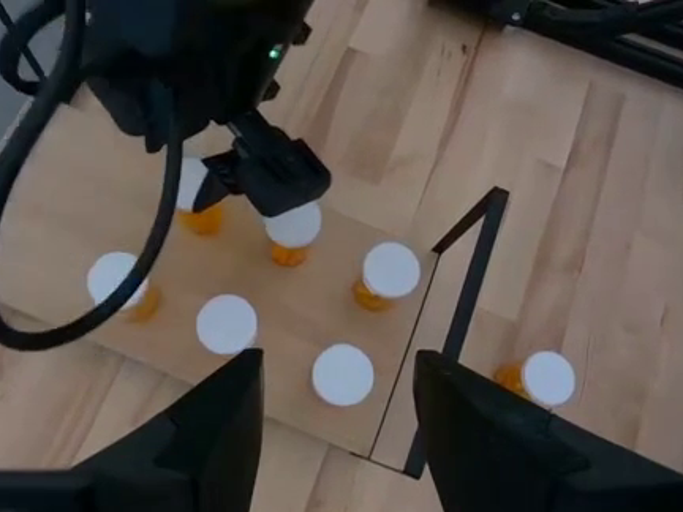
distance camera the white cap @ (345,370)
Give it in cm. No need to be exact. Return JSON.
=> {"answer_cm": 38}
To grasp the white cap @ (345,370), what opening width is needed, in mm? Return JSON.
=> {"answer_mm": 45}
